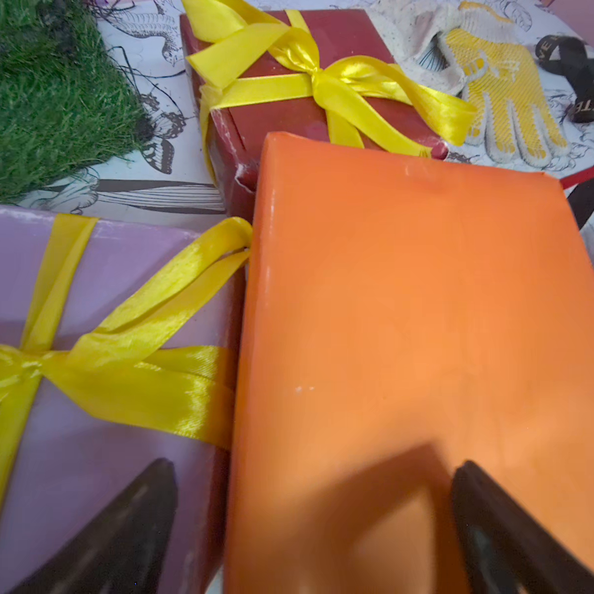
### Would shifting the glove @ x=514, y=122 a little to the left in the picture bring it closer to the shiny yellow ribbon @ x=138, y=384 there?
yes

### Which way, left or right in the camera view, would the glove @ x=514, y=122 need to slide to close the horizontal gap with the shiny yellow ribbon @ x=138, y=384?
left

